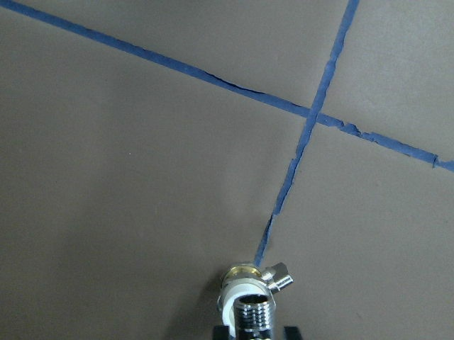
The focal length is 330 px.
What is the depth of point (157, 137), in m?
0.33
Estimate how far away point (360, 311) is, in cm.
31.0
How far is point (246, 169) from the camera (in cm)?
32.1
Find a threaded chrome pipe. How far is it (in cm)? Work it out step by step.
Pixel: (254, 309)
Endpoints: (235, 317), (273, 317)
Size in the image = 273 - 235 = 38 px
Real size ≈ 2.2 cm
Depth = focal length × real size / size in the image = 330 × 2.2 / 38 = 19.1 cm
